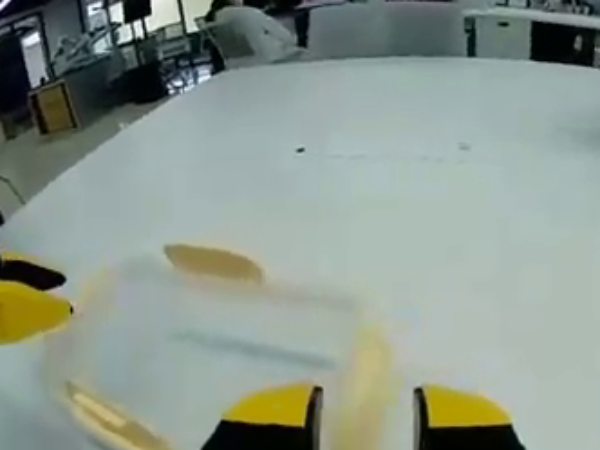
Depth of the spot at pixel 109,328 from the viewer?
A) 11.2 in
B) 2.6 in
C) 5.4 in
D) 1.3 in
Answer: A) 11.2 in
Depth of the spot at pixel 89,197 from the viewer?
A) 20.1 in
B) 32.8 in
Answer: A) 20.1 in
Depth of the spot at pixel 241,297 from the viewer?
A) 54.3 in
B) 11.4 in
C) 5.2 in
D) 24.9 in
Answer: B) 11.4 in
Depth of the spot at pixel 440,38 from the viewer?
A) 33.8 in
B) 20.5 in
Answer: A) 33.8 in
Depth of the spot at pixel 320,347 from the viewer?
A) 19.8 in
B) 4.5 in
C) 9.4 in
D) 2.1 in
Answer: C) 9.4 in
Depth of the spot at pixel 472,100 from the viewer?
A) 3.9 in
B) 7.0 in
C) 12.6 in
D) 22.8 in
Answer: D) 22.8 in
